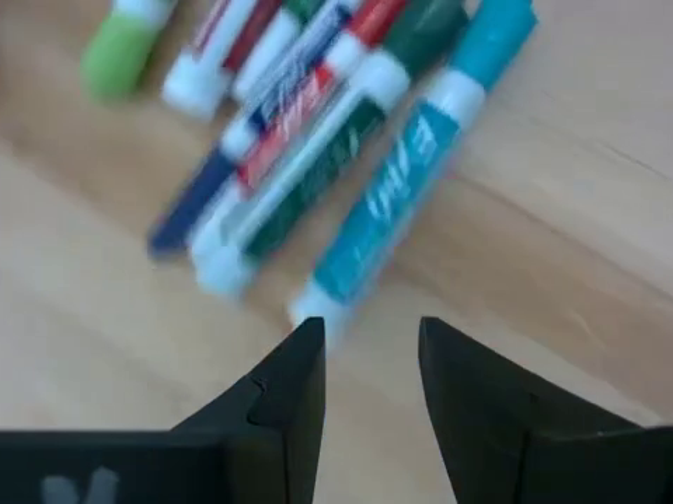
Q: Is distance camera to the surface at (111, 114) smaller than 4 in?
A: no
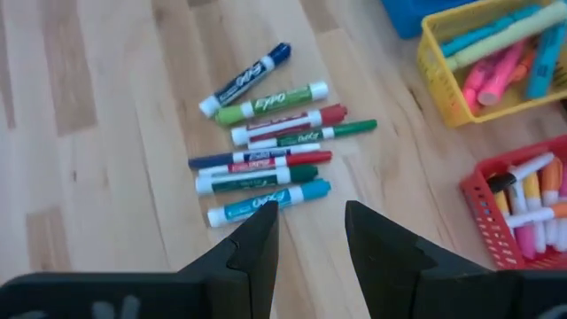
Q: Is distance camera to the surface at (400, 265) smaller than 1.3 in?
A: no
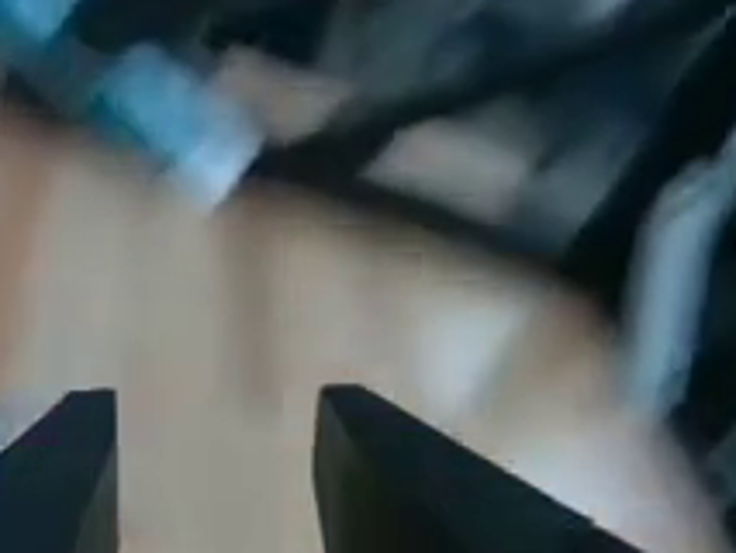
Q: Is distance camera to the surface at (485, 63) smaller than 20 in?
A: no
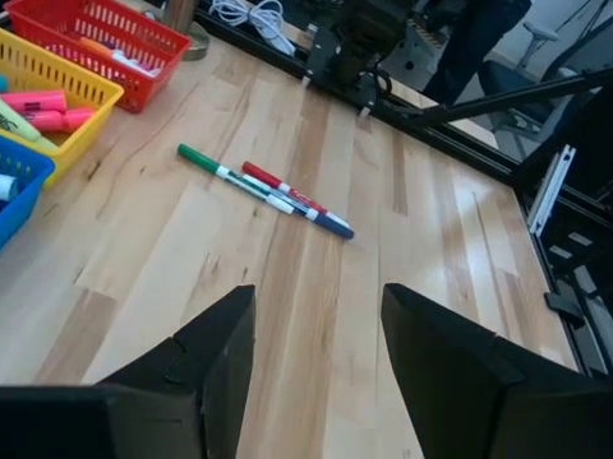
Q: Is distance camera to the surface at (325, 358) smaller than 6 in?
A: no
